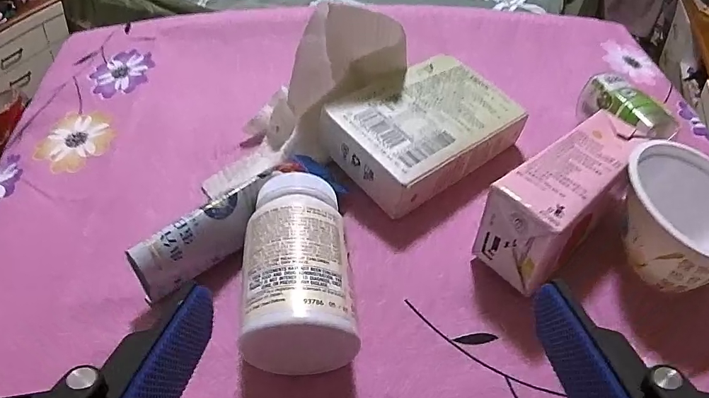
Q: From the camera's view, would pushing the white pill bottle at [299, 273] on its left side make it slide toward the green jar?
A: yes
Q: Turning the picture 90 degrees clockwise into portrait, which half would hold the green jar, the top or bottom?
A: bottom
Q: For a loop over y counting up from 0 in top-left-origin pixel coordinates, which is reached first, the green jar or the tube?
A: the green jar
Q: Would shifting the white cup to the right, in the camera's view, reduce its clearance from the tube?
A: no
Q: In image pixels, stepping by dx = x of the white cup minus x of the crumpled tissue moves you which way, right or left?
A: right
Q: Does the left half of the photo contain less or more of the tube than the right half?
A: more
